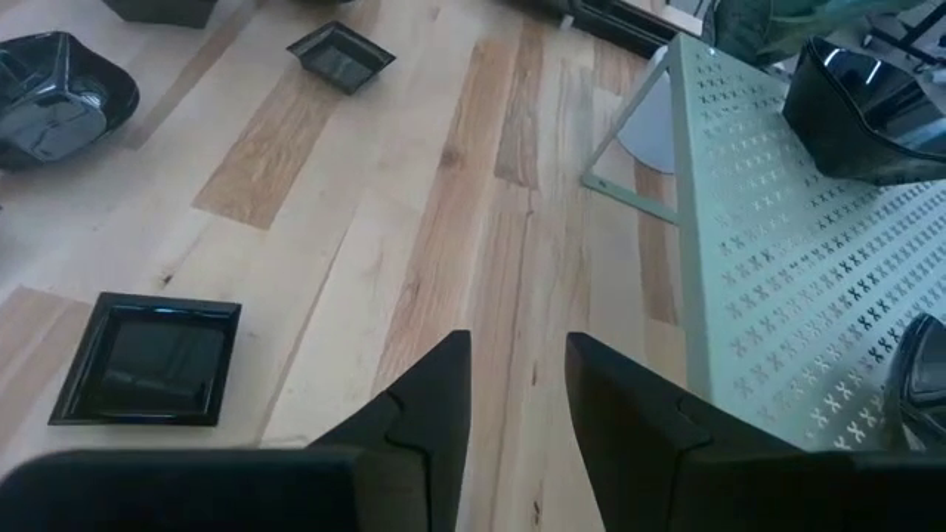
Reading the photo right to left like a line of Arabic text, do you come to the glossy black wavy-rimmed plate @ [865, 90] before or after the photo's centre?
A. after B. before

B.

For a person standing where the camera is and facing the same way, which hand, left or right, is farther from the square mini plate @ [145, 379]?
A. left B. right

B.

